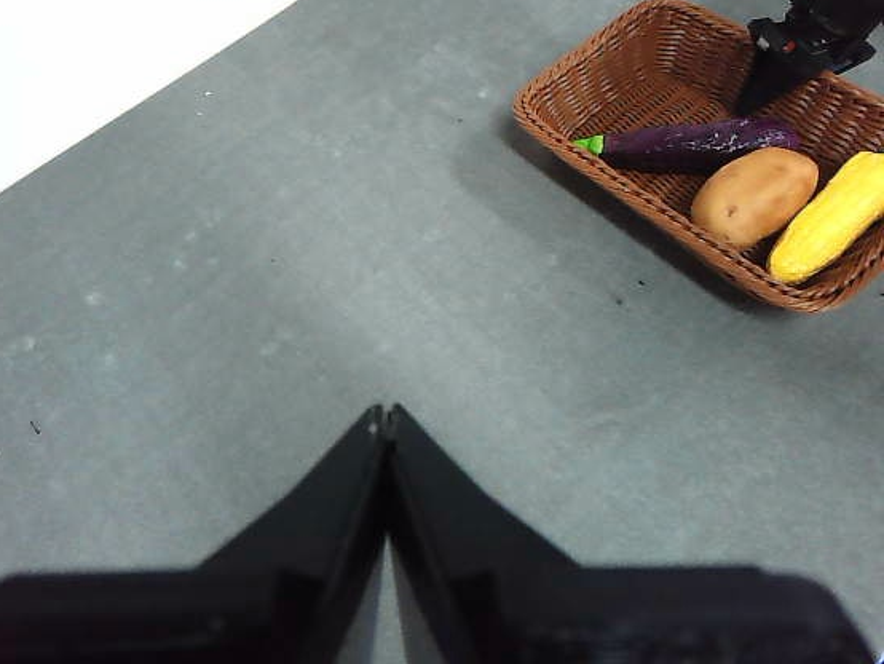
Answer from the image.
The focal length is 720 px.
Ranking the eggplant located at (690, 149) and the basket located at (669, 64) by distance from the camera, which comes out farther? Answer: The basket
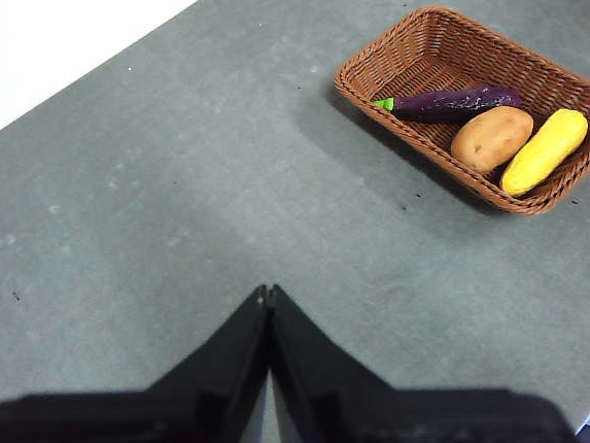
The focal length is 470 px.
Ranking the eggplant located at (444, 106) and the basket located at (438, 49) by distance from the camera, which comes out farther? Answer: The basket
